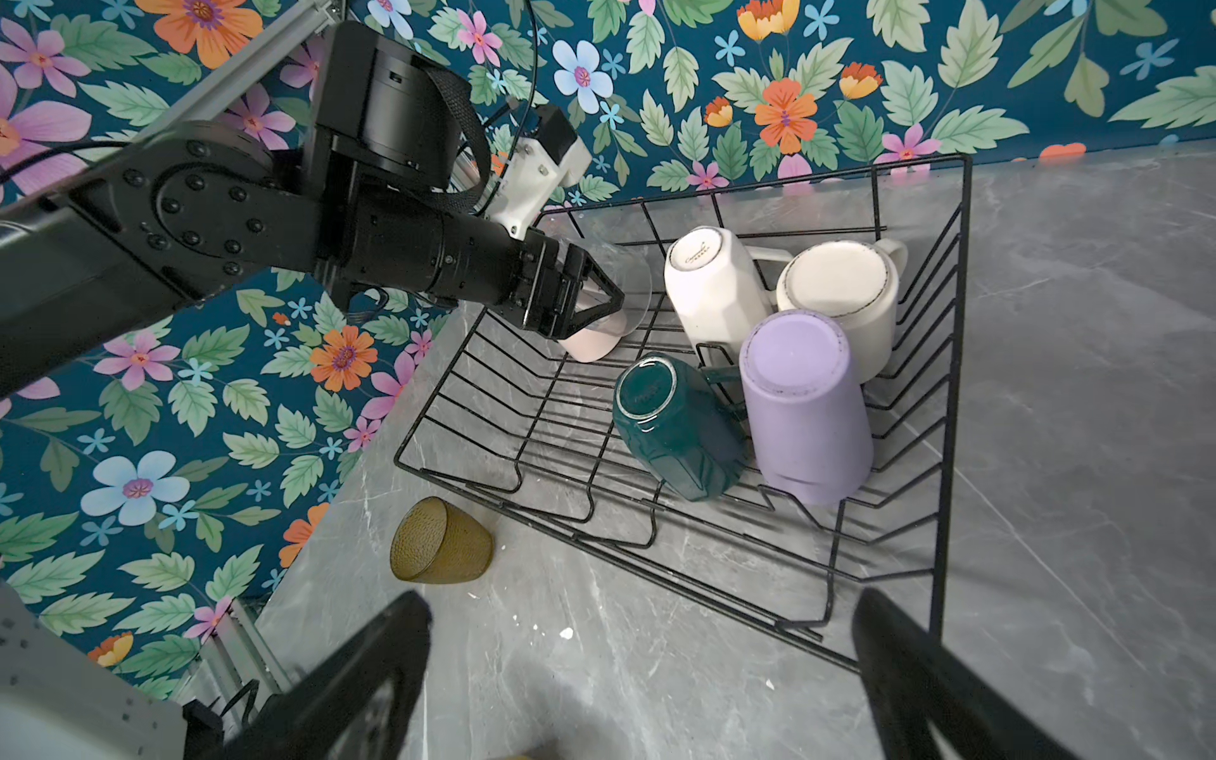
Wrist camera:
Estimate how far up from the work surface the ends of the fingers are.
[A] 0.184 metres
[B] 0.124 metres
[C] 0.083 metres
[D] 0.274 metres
D
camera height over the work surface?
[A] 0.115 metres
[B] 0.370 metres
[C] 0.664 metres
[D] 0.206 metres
B
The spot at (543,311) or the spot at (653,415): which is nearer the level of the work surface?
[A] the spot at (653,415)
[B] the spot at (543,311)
A
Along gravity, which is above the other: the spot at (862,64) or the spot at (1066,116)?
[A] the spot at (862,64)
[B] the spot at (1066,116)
A
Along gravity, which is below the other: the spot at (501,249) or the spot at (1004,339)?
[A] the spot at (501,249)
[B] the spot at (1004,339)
B
